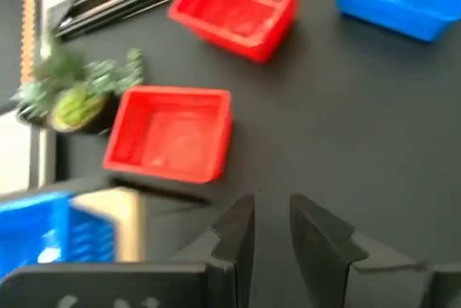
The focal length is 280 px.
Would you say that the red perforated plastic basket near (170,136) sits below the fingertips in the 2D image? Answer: No.
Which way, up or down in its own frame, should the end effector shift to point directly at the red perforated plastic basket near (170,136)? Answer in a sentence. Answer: In the gripper's frame, pointing straight at the red perforated plastic basket near (170,136) requires the gripper to move down.
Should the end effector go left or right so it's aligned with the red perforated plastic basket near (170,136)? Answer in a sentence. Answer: For the red perforated plastic basket near (170,136), it's left.
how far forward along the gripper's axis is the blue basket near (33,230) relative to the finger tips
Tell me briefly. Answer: 99 millimeters from the fingertips.
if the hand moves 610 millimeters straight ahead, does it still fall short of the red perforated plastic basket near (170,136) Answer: no
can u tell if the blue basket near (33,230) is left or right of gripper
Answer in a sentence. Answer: The answer is left.
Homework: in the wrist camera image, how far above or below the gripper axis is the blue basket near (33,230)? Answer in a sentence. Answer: You need 82 millimeters down.
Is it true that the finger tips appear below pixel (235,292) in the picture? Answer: No.
